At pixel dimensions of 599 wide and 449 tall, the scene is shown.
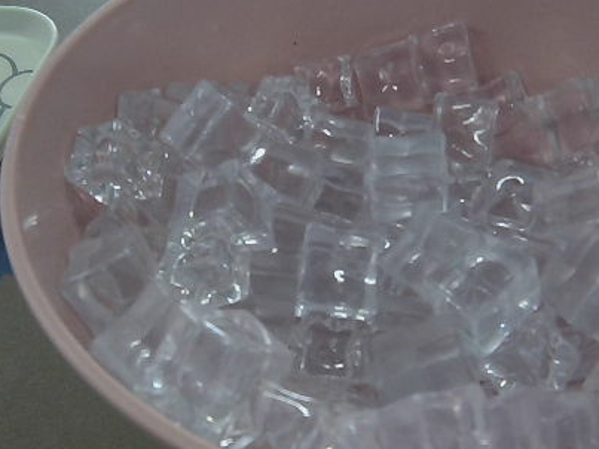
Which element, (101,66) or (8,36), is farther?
(8,36)

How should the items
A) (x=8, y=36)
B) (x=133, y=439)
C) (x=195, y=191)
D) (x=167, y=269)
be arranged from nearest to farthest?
1. (x=167, y=269)
2. (x=195, y=191)
3. (x=133, y=439)
4. (x=8, y=36)

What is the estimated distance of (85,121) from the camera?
7.90 inches

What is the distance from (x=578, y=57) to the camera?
23.5 centimetres

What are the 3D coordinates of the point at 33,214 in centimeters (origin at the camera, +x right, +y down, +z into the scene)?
(-6.3, -0.2, 16.5)

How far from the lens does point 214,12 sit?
23.3cm

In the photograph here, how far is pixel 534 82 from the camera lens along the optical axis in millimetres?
246

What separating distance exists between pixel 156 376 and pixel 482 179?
128 millimetres

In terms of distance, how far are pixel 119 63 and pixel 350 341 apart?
0.355 feet

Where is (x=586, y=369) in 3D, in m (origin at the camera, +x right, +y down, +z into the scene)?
(0.077, 0.039, 0.183)

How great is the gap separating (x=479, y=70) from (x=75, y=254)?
0.158m

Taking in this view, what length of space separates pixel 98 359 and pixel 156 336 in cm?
1.3

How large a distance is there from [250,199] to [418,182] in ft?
0.177

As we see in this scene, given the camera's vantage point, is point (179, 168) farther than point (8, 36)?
No

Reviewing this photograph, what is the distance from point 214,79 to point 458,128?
8.5 cm

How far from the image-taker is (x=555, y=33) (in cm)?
23.7

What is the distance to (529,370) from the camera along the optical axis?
18.0 cm

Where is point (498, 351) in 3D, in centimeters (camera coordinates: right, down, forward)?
(5.3, 3.4, 18.3)

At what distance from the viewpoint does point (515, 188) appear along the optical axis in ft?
0.722

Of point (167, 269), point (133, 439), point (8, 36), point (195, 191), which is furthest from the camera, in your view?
point (8, 36)

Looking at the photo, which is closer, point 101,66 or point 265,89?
point 101,66

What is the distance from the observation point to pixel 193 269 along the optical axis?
0.181 metres

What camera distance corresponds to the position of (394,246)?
0.206m
